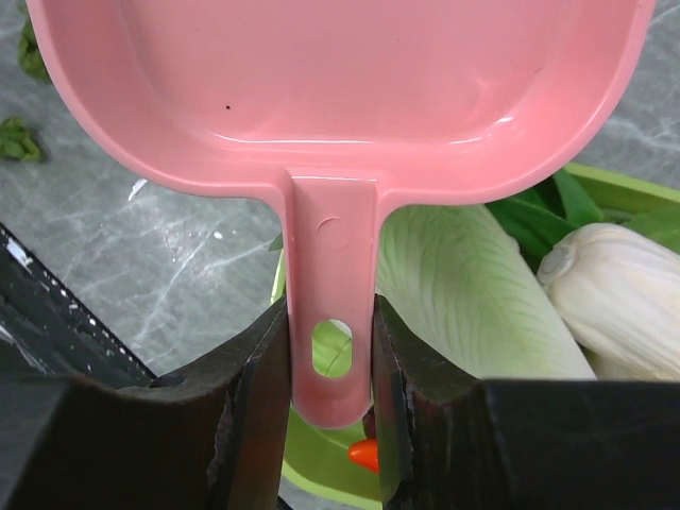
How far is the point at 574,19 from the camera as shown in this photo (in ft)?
0.343

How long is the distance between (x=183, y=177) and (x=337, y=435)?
0.990 feet

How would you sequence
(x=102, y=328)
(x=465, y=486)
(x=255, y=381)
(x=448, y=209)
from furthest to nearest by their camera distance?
(x=102, y=328)
(x=448, y=209)
(x=255, y=381)
(x=465, y=486)

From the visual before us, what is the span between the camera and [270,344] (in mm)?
98

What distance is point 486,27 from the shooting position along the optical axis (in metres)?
0.108

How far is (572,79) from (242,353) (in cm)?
10.5

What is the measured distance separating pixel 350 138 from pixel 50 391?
10.5cm

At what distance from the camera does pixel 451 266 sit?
0.764 feet

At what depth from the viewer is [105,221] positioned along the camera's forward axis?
0.387 meters

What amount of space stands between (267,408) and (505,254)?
7.36 inches

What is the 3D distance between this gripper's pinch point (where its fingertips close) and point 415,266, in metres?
0.100

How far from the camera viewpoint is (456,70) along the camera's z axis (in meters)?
0.114

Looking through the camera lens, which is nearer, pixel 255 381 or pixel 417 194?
pixel 255 381

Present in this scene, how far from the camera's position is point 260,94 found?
120 millimetres

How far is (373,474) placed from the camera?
332 mm

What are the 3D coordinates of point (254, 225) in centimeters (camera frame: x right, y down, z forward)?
(-8.7, -2.5, 38.8)

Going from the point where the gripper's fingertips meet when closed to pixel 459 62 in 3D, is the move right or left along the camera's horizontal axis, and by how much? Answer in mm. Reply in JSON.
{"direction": "right", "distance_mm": 35}

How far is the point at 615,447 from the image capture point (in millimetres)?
30

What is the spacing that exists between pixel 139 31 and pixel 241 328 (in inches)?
12.08

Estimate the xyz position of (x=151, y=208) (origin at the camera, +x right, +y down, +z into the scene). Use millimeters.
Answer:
(-183, -41, 388)

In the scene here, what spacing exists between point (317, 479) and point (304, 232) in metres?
0.260

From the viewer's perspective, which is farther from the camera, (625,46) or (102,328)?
(102,328)

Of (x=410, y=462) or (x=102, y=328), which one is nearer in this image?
(x=410, y=462)

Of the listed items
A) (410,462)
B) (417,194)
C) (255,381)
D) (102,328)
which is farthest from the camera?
(102,328)

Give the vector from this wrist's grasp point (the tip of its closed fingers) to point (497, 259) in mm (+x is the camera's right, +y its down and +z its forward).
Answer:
(91, -15, 89)

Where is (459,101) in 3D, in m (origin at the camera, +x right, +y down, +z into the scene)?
(0.031, -0.043, 0.118)

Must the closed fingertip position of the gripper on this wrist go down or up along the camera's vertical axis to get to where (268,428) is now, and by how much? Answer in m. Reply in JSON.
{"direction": "down", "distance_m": 0.022}
